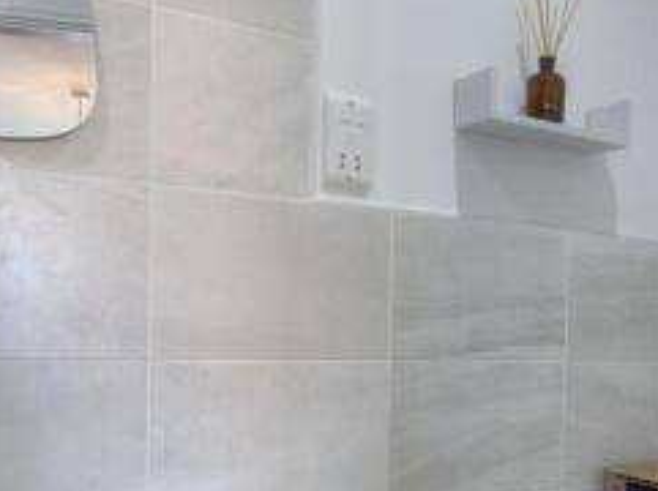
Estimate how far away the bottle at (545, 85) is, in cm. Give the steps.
Endpoints: (548, 55), (544, 121)
Actual span ≈ 12.1 cm
Apparent span = √((548 - 544)² + (121 - 55)²) = 66 px
Focal length ≈ 740 px
Depth = focal length · actual span / apparent span = 740 · 12.1 / 66 = 135.7 cm
